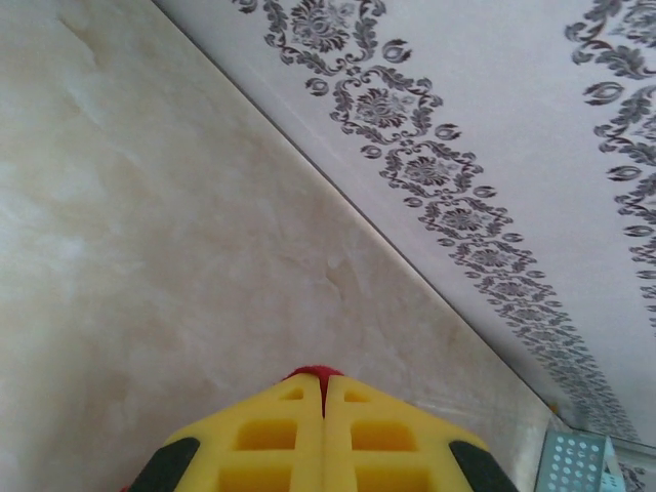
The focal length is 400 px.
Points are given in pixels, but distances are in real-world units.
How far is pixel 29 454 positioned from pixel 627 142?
1.028 feet

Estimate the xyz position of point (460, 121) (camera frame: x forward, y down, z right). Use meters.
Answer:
(0.225, -0.072, 0.078)

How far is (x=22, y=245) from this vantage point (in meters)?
0.170

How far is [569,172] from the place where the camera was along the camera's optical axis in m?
0.230

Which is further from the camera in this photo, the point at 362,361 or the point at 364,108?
the point at 362,361

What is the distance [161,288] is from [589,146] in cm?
23.8

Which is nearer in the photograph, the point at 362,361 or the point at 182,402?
the point at 182,402

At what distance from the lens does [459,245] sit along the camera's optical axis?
343 mm

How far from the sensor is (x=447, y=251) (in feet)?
1.175

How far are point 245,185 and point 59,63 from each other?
11.0cm

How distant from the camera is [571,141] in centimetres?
21.2

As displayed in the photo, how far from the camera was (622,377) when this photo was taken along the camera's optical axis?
48.6 centimetres

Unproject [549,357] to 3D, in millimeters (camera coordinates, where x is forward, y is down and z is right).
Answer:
(508, 137, 291)

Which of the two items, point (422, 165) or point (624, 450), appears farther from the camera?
point (624, 450)

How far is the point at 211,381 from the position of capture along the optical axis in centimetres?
23.2

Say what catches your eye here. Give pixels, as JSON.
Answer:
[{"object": "red t-shirt", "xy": [313, 372]}]

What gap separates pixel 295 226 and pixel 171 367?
0.120 m

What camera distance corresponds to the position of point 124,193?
20.0cm
